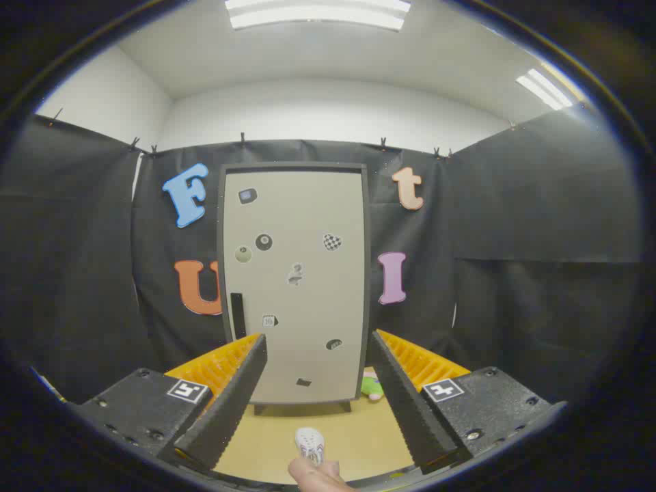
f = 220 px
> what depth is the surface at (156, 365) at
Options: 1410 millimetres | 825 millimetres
825 millimetres
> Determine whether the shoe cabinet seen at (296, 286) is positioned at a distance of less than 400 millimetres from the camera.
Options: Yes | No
No
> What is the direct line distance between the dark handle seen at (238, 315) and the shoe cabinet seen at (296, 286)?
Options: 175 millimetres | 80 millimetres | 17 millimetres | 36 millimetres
175 millimetres
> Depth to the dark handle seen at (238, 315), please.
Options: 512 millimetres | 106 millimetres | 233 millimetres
512 millimetres
